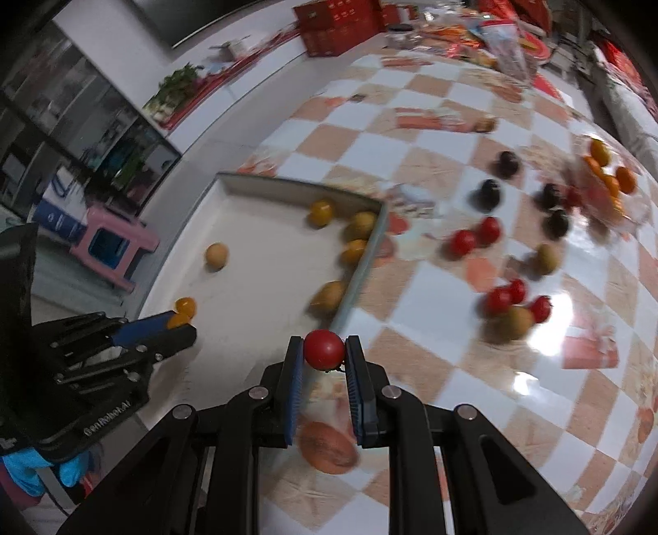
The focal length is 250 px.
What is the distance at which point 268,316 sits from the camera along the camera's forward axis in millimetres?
219

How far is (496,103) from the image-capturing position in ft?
0.761

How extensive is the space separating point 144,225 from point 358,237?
64.85 inches

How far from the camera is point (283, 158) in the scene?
0.293 meters

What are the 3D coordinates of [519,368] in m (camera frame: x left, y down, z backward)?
(-0.155, 0.069, -0.147)

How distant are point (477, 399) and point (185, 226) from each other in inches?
13.09

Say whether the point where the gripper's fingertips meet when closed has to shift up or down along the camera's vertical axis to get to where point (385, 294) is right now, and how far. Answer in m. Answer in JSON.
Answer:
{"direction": "up", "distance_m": 0.026}

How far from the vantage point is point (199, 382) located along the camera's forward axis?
0.214 meters

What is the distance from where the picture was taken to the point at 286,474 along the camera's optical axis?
170 mm

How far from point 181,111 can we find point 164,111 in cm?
13.6

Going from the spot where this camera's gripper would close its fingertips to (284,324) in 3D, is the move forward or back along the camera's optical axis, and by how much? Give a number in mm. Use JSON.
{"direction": "forward", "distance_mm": 83}

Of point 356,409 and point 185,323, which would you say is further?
point 185,323

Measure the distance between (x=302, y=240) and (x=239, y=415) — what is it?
19.2 centimetres

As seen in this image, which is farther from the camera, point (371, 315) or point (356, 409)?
point (371, 315)

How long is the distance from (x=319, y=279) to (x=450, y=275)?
4.40 inches

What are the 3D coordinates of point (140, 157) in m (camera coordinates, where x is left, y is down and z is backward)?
(1.181, -0.803, -1.171)

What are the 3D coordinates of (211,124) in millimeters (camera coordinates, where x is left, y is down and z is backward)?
(782, -1094, -1395)

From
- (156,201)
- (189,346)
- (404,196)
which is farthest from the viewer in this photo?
(156,201)

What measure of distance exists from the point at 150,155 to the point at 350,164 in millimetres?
1650

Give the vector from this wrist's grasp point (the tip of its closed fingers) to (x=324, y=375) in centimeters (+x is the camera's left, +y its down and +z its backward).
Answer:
(0.0, 3.8, -6.4)

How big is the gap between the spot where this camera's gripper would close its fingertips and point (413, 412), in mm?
71

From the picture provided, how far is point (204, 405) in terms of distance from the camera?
0.669 feet

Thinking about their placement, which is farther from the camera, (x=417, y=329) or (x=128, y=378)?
(x=417, y=329)

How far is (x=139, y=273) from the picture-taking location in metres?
1.191

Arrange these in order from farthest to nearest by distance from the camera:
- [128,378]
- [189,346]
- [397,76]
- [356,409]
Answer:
1. [397,76]
2. [189,346]
3. [128,378]
4. [356,409]

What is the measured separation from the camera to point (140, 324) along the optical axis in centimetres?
15.0

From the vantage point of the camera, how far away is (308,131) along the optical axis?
301 millimetres
